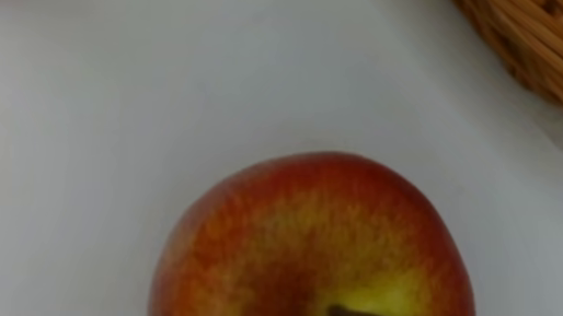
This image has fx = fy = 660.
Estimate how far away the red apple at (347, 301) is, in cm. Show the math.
Actual span ≈ 7.5 cm
Opposite edges: (149, 301), (473, 301)
Apparent span = 473 - 149 = 324 px
Depth = focal length · actual span / apparent span = 660 · 7.5 / 324 = 15.3 cm
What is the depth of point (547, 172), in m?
0.235
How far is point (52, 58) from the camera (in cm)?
19.1
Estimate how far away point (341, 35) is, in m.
0.215
